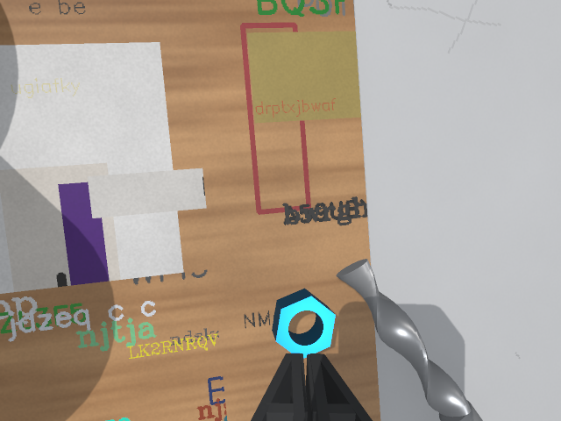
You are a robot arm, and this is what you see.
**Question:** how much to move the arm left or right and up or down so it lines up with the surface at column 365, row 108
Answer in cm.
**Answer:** right 2.1; up 6.0

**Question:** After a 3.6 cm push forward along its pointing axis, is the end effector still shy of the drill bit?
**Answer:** No.

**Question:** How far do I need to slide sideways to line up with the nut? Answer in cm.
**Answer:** right 0.3

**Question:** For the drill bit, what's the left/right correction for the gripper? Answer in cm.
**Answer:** right 3.2

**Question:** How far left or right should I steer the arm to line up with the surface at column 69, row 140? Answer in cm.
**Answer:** left 6.3

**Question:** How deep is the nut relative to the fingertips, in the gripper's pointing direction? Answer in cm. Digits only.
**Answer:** 1.8

